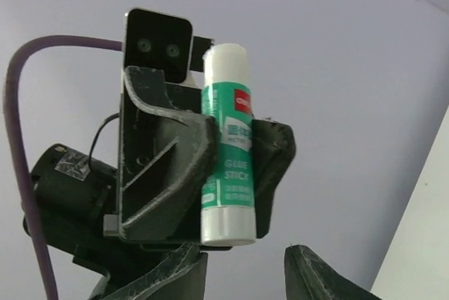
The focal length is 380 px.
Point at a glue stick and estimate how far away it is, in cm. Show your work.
Position in the image: (228, 197)
Edges: (228, 44), (228, 246)
Apparent span = 246 − 44 = 202 px
True span ≈ 7.8 cm
Depth = focal length × true span / apparent span = 380 × 7.8 / 202 = 14.7 cm
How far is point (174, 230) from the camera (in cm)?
17.6
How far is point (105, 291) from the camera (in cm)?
28.6
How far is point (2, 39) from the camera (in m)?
0.63
